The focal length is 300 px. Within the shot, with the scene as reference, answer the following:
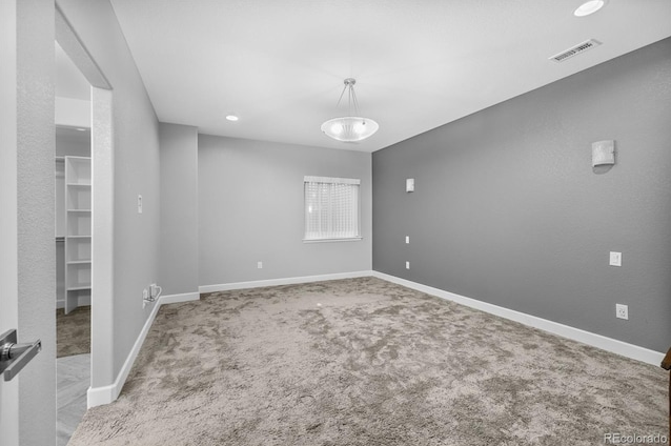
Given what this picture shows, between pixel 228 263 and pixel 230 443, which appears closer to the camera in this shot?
pixel 230 443

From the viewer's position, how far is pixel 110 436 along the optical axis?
66.1 inches

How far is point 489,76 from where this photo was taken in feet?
9.86

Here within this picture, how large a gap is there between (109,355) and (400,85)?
11.2ft

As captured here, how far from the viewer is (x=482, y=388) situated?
83.6 inches

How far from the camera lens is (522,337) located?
3053mm

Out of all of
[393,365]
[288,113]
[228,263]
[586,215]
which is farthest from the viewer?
[228,263]

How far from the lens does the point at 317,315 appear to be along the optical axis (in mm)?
3761

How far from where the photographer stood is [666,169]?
7.96 ft

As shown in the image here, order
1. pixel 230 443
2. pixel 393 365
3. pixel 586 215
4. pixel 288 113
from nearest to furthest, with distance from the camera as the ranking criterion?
pixel 230 443
pixel 393 365
pixel 586 215
pixel 288 113

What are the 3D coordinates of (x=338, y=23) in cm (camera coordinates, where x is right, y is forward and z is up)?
(2, 219, 146)

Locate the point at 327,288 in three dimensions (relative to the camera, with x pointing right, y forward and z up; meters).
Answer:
(-0.14, 5.15, -1.13)

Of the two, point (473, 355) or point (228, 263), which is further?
point (228, 263)

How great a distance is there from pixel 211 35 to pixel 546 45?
2714mm

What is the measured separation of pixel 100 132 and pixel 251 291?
3.45m

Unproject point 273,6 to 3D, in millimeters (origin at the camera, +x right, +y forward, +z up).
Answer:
(-417, 2026, 1462)

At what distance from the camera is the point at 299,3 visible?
1997mm

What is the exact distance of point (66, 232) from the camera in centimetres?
394

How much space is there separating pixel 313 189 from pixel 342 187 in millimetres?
619

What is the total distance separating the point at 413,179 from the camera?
5122 mm

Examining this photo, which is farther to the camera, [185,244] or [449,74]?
[185,244]

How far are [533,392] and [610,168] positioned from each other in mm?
2136

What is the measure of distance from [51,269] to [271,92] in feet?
9.40
